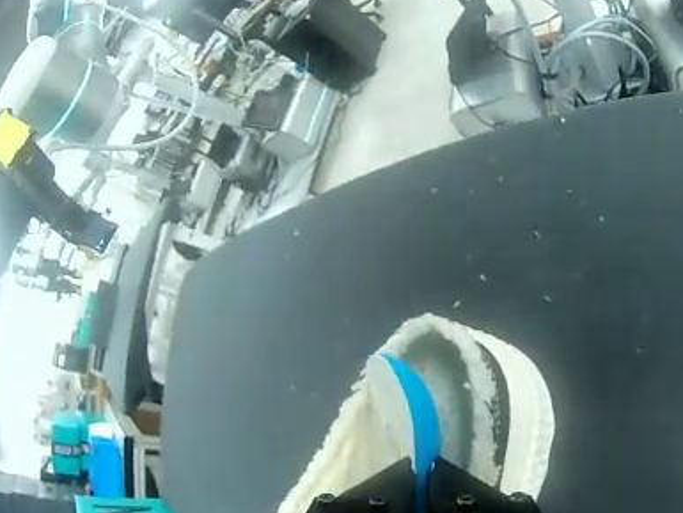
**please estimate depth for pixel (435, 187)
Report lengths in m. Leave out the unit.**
0.22

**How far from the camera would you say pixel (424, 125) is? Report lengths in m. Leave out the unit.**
1.45

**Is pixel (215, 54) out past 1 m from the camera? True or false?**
True

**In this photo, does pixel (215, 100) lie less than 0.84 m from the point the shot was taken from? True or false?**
False

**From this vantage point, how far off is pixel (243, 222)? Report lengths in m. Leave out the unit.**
2.29

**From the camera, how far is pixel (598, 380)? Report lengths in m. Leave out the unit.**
0.12

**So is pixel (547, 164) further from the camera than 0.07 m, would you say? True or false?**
True

